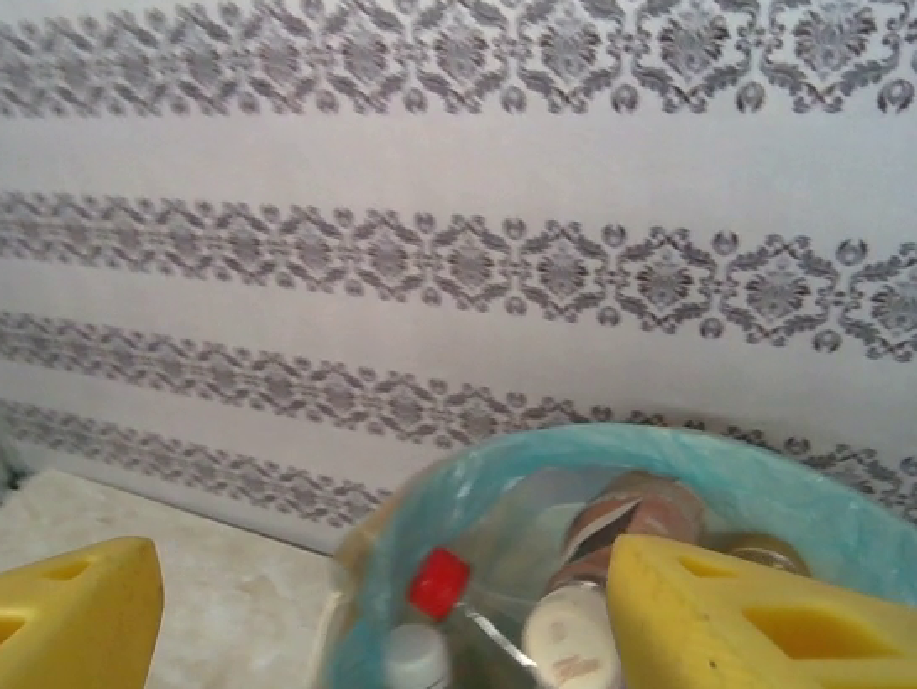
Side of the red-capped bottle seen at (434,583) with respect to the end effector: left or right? right
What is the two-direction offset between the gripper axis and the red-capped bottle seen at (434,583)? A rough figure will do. 0.02 meters right, then 0.17 meters down
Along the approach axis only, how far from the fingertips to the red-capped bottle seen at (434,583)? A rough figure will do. 0.15 meters
